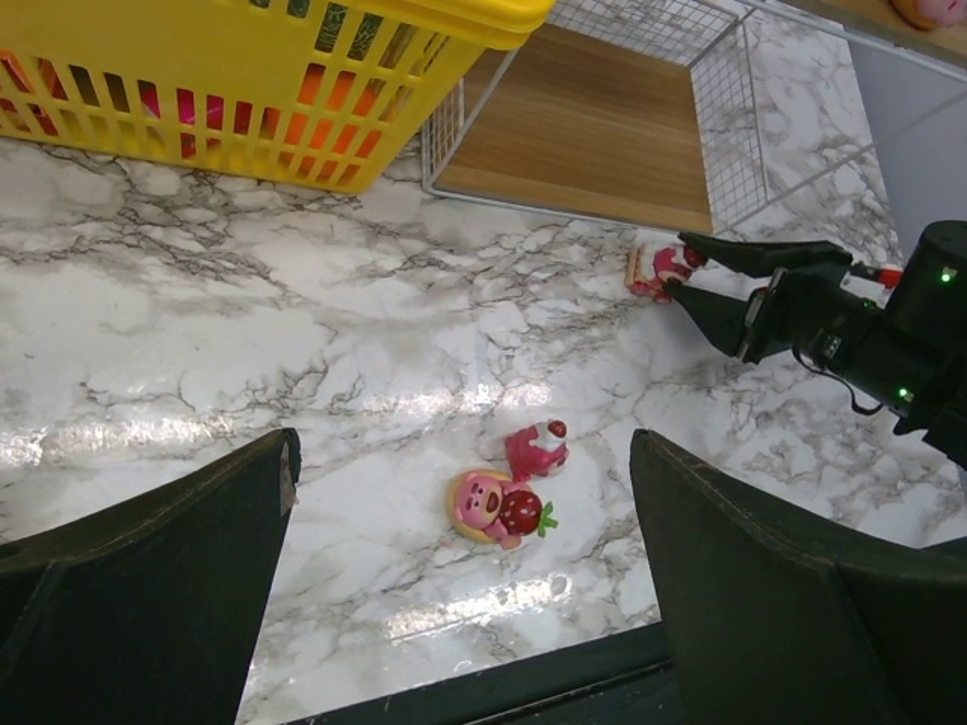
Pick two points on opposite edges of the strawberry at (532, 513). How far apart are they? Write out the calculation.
True size ~ 3.3 cm
Opposite edges: (501, 511), (549, 515)
Size in pixels = sqrt((549 - 501)**2 + (515 - 511)**2) = 48 px
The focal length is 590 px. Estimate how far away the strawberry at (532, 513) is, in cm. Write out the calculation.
Depth = focal length * true size / size in pixels = 590 * 3.3 / 48 = 40.6 cm
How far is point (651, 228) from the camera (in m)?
0.569
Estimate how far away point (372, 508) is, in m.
0.413
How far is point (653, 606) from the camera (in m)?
0.486
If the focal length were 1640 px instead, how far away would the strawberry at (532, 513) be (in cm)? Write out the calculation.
Depth = focal length * true size / size in pixels = 1640 * 3.3 / 48 = 112.8 cm
